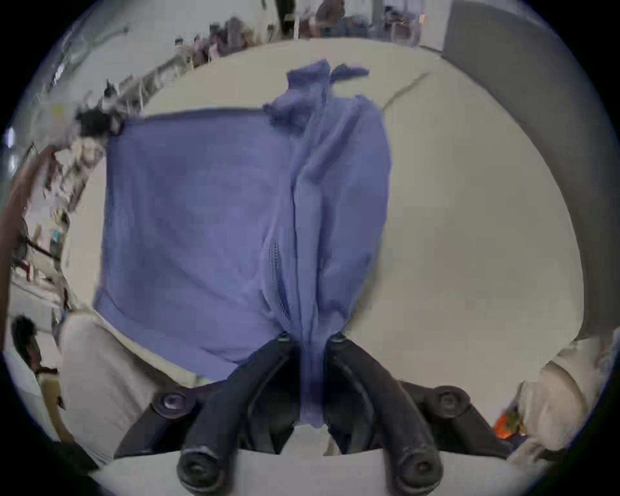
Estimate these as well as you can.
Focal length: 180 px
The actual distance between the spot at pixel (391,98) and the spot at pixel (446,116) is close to 4.4 in.
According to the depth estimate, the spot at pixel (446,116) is 8.7 in from the camera.
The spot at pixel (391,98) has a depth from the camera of 9.5 in.
